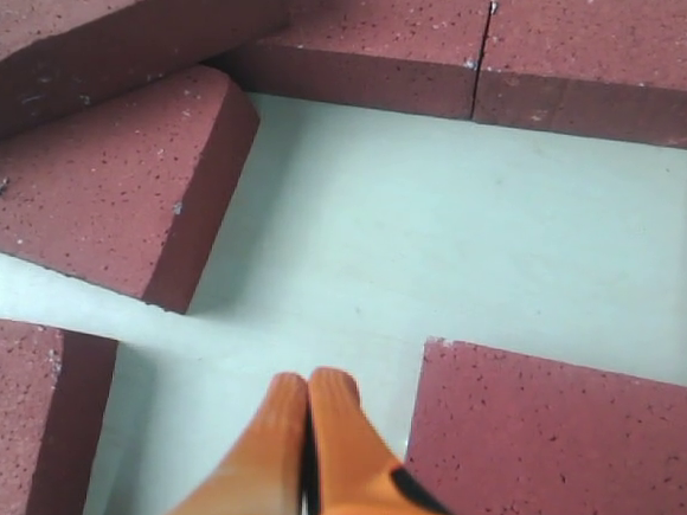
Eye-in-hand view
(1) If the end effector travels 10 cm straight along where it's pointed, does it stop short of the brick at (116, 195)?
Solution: Yes
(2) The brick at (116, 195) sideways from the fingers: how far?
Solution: Left by 9 cm
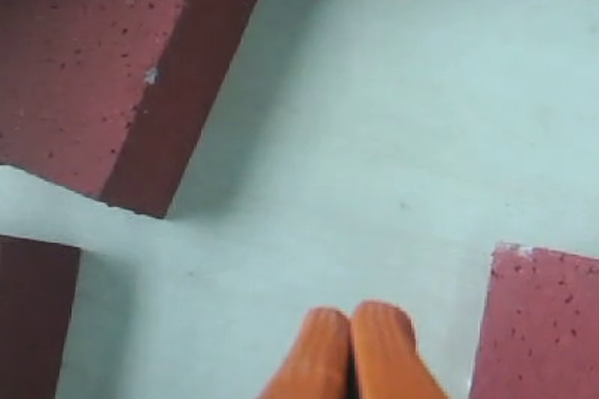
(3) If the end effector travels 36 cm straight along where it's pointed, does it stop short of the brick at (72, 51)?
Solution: No
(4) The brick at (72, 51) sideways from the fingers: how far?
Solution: Left by 10 cm
